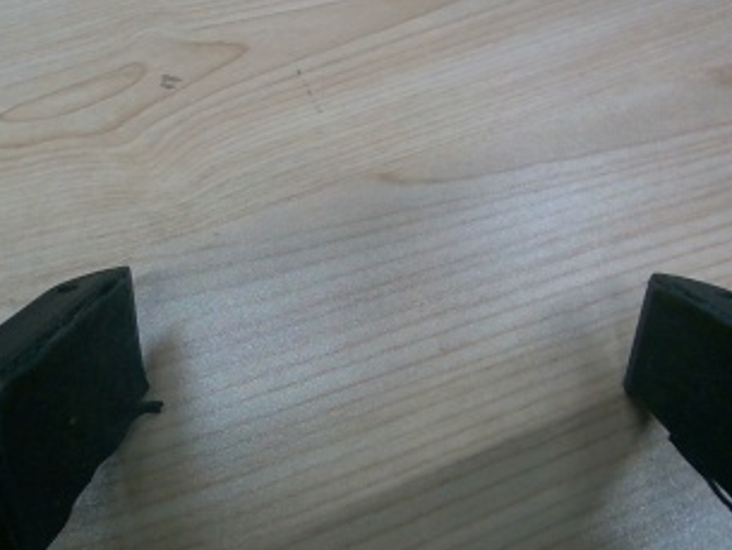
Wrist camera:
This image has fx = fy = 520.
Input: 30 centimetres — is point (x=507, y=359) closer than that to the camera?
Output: Yes
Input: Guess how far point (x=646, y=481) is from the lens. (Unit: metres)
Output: Approximately 0.124 metres
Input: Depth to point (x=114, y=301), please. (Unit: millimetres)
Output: Approximately 84 millimetres
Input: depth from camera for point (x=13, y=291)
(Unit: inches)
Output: Approximately 5.0 inches
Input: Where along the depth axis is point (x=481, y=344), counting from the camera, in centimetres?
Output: Approximately 13.3 centimetres
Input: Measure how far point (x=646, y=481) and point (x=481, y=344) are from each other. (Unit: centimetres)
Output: Approximately 4.8 centimetres
